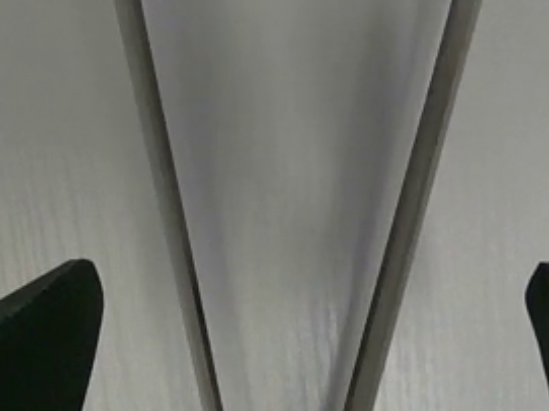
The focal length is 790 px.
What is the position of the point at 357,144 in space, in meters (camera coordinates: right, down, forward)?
(0.023, -0.017, 0.216)

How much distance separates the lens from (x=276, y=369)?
0.225 m

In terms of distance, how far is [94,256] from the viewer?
0.219 metres

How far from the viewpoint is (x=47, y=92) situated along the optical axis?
0.212m

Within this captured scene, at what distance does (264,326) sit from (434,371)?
2.02 inches

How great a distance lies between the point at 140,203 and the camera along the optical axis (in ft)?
0.712

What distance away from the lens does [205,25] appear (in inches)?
8.27

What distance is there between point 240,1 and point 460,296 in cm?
10.3

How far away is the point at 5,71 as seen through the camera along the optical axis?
0.211m

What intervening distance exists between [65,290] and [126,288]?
0.089 m

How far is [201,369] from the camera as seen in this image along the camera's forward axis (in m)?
0.224

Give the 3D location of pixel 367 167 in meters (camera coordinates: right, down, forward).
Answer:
(0.026, -0.011, 0.217)

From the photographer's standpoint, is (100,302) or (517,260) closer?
(100,302)

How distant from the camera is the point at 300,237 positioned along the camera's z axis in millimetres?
220

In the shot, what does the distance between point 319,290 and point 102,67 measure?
8.4 cm

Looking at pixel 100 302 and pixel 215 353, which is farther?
pixel 215 353

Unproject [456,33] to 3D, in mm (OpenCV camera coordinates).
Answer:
(50, -47, 212)

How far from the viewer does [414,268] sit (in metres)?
0.223

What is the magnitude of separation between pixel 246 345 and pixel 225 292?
0.016m

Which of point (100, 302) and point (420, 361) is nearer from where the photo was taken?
point (100, 302)

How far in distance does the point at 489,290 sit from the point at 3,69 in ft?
0.480
